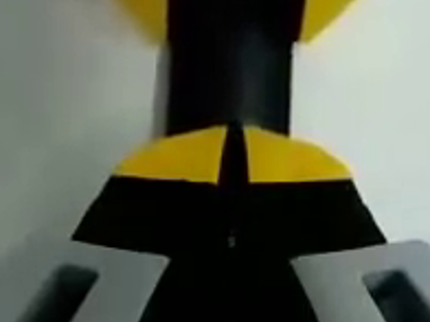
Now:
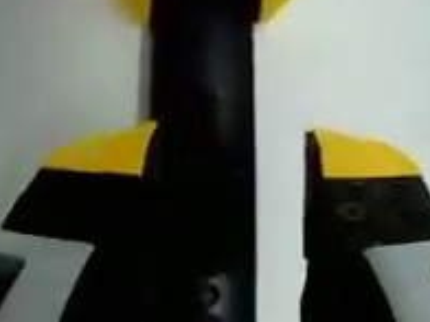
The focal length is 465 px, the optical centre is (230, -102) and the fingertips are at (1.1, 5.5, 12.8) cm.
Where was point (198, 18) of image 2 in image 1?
[226, 30]
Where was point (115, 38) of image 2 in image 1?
[128, 62]
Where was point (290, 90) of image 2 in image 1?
[334, 115]
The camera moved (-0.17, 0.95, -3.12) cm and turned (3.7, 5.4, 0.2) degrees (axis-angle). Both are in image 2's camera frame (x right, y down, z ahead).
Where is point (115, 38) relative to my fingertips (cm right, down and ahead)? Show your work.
Same point in image 1: (128, 62)
Lens distortion: noticeable, but triangulation still works here
Corrected for the turn = (128, 62) rotated by (-3.7, -5.4, -0.2) degrees = (78, 102)
Parallax in y = 102 - 38 = 64 px
Pixels from centre = 102 - (-102) = 204 px
Depth = (focal length * move down - pixels from centre * move ahead) / parallax = (465 * 0.95 - 204 * (-3.12)) / 64 = (441.75 - (-636.48)) / 64 = 1078.23 / 64 = 16.8 cm
Right of the camera ≈ -4.4 cm
Down from the camera ≈ 5.4 cm
Offset = (right, down, depth) - fingertips = (-4.4, 5.4, 16.8) - (1.1, 5.5, 12.8) = (-5.5, -0.1, 4.0) cm
Between the fingers? no
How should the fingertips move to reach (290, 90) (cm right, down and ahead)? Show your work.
Same point in image 1: (334, 115)
Lens distortion: too large to triangulate
Depth by eye ≈ 17.4 cm
Right of the camera ≈ 2.4 cm
Down from the camera ≈ 7.7 cm
Offset = (right, down, depth) - fingertips = (2.4, 7.7, 17.4) - (1.1, 5.5, 12.8) = (1.3, 2.2, 4.6) cm
Between the fingers? no
